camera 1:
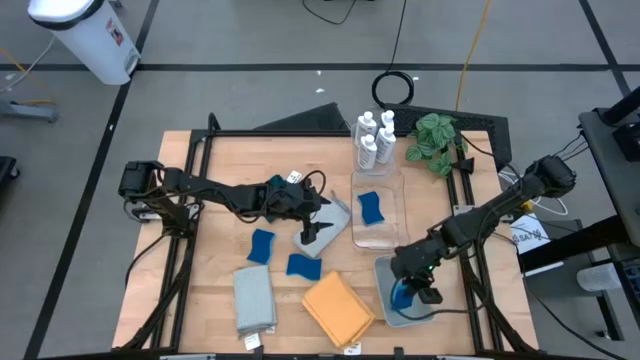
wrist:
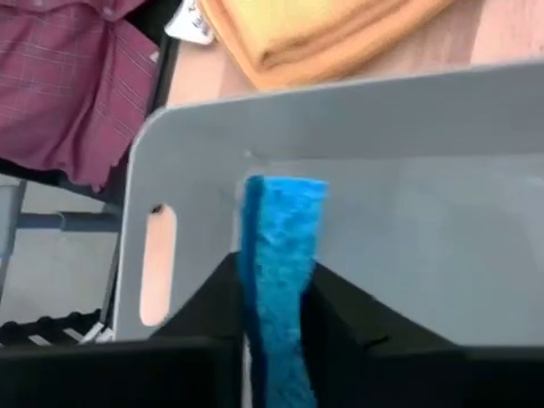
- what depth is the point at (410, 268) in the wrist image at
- 17.7 cm
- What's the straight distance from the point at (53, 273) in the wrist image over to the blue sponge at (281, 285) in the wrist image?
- 153.9 cm
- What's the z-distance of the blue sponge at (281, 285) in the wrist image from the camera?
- 8.2 cm
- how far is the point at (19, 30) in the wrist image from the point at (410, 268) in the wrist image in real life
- 49.7 cm
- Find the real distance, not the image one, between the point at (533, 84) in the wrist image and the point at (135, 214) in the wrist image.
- 15.0 cm
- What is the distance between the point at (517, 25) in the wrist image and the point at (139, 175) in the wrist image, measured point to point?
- 18.0 cm
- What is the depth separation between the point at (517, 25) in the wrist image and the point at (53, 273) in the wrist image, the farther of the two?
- 117.1 cm
